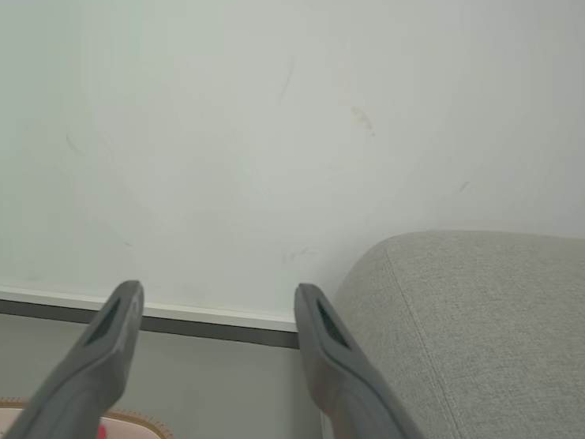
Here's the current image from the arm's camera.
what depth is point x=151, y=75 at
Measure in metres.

0.532 metres.

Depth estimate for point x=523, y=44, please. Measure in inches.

21.0 inches.

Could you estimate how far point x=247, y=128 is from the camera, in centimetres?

56.8 centimetres.

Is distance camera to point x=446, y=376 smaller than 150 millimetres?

Nope.

